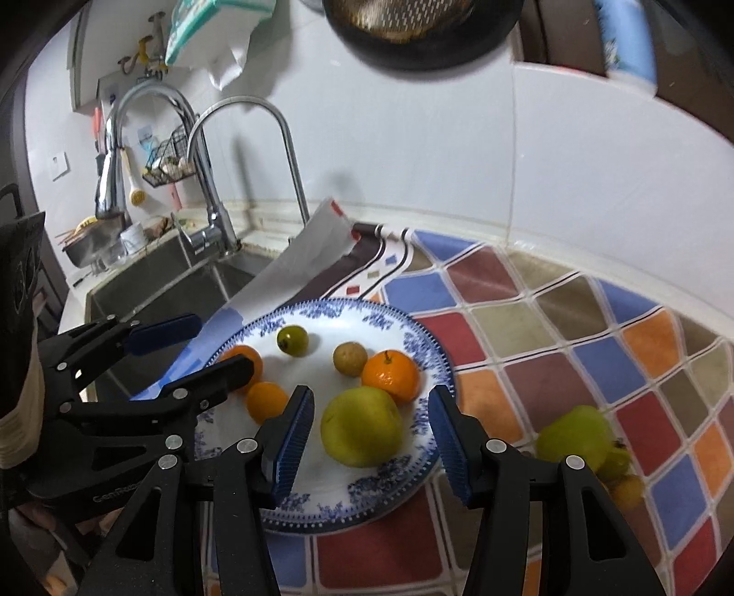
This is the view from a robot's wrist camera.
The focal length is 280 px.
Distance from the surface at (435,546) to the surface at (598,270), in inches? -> 11.4
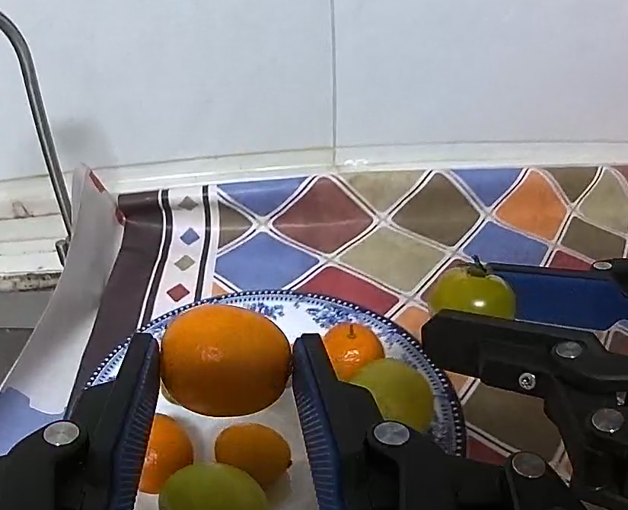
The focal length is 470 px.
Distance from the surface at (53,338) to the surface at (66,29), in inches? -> 9.8
